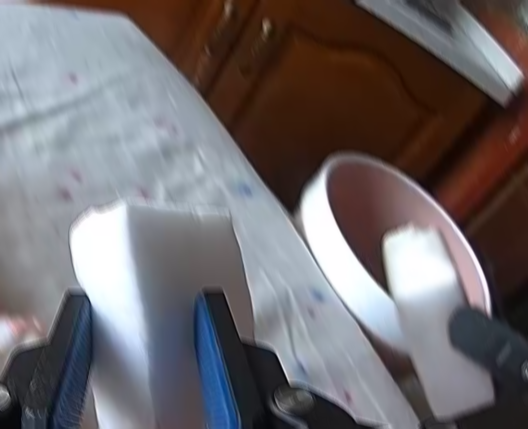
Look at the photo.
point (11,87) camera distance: 317 mm
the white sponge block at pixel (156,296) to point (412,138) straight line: 877 mm
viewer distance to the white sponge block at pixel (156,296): 109 mm
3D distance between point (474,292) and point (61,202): 376 mm
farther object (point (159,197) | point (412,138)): point (412,138)
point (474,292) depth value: 453 mm
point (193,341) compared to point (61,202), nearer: point (193,341)
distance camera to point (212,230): 136 mm
